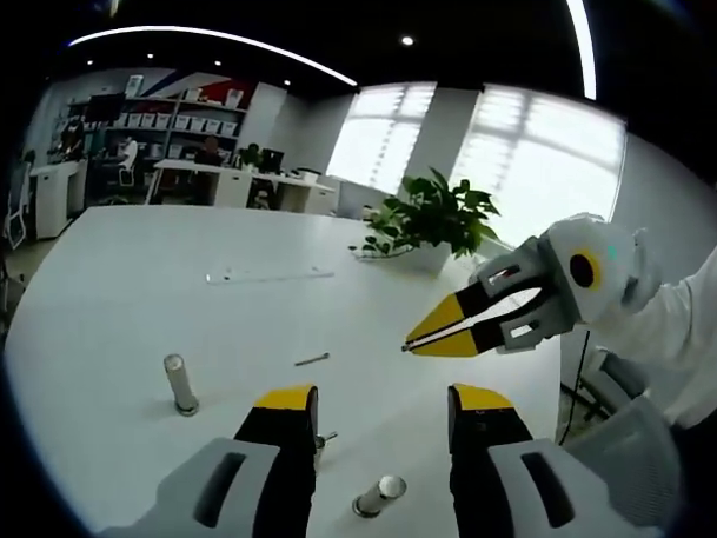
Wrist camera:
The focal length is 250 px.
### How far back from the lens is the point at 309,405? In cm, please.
approx. 8.1 cm

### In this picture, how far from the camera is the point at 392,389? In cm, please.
approx. 29.9 cm

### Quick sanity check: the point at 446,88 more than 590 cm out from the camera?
no

